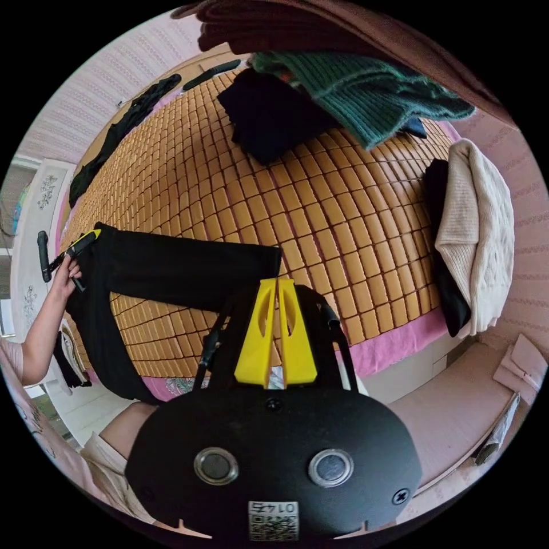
Q1. What's the camera's distance to point (302, 249), in centimeters?
A1. 21 cm.

Q2. Guess how far point (205, 163) is from the lens. (in centimeters)
A2. 23 cm.

Q3. Distance of point (201, 306) relative to point (269, 241), in centimeters?
A3. 14 cm.

Q4. Find the distance between point (221, 205) and the camera. (in centimeters)
A4. 23 cm.

Q5. From the viewpoint of this shot, is point (200, 334) under 39 cm away? Write 1 for yes and 0 for no.
A5. 1

Q6. What is the true 3D distance from point (205, 163) to point (221, 205), in centimeters?
A6. 10 cm.

Q7. What's the z-distance of point (269, 241) from the camera, in centimeters?
A7. 22 cm.

